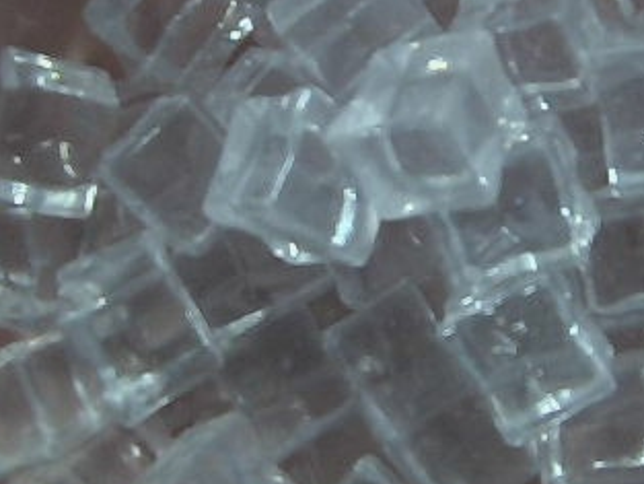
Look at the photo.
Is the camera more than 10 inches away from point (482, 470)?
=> nope
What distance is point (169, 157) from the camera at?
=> ~6.7 inches
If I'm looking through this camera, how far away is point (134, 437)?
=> ~6.9 inches
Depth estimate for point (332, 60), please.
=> ~6.5 inches
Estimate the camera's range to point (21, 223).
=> ~6.8 inches
